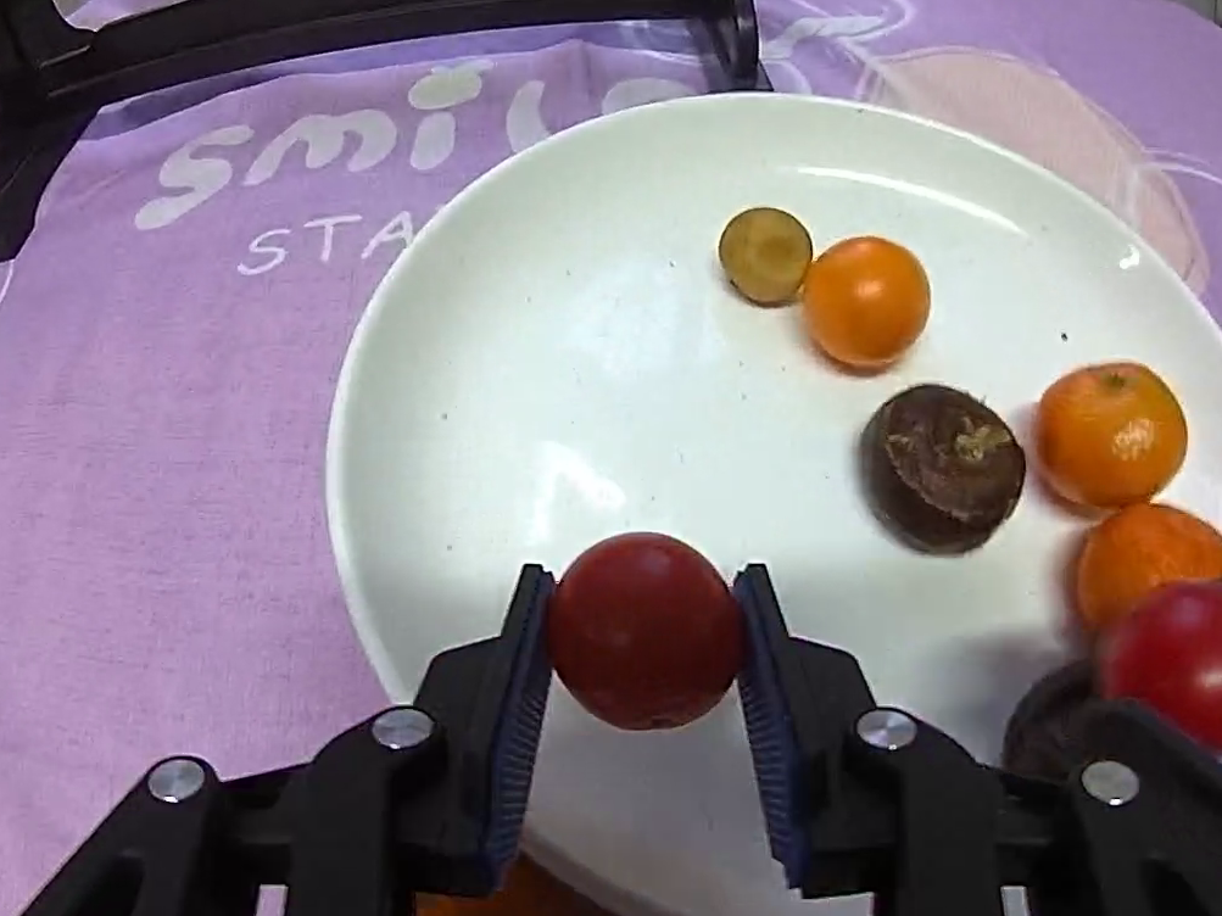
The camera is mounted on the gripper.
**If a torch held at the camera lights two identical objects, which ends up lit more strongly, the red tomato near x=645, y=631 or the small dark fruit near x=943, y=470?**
the red tomato

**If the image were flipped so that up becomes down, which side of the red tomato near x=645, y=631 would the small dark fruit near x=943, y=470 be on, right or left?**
right

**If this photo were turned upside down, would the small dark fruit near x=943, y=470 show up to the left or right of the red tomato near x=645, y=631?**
left

